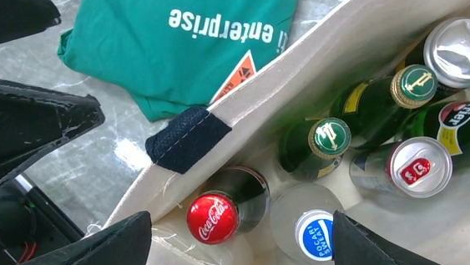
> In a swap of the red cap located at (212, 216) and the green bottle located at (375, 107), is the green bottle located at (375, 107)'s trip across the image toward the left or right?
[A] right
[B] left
B
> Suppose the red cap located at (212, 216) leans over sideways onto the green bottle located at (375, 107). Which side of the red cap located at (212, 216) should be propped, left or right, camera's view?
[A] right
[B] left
A
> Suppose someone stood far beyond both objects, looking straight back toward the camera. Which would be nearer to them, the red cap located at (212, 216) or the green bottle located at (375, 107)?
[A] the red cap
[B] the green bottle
B
